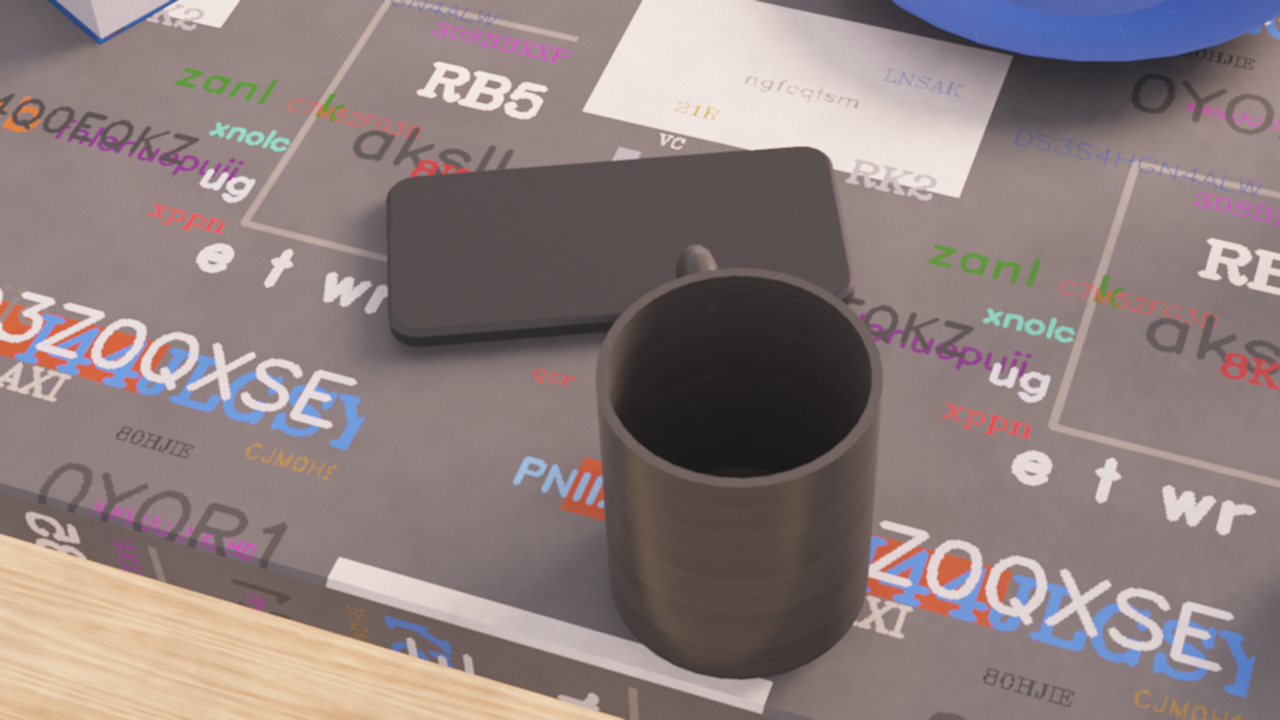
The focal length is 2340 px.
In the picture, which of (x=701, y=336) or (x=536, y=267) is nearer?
(x=701, y=336)

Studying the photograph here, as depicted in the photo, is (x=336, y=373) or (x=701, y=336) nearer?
(x=701, y=336)

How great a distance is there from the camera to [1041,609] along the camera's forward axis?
705mm

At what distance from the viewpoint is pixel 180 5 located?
0.899 m

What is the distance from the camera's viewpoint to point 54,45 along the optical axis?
88.6 centimetres

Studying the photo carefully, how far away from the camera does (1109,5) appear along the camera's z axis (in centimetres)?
87.7

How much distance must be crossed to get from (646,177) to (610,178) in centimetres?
1.3

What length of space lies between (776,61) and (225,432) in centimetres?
25.3

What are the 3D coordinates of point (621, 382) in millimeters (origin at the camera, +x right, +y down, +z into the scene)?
(-5, 6, 674)

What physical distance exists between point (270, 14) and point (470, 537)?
0.265 m

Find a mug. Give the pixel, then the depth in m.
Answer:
(738, 414), 0.719 m

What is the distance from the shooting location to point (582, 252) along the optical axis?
2.612 feet

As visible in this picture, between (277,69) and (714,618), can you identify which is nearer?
(714,618)

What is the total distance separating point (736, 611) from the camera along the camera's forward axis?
0.665 m

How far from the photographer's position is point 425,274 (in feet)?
2.597

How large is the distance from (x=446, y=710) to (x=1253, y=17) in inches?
38.48

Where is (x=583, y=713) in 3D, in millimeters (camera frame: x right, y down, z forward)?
(-40, 252, 1670)

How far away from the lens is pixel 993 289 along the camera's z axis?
2.593 ft
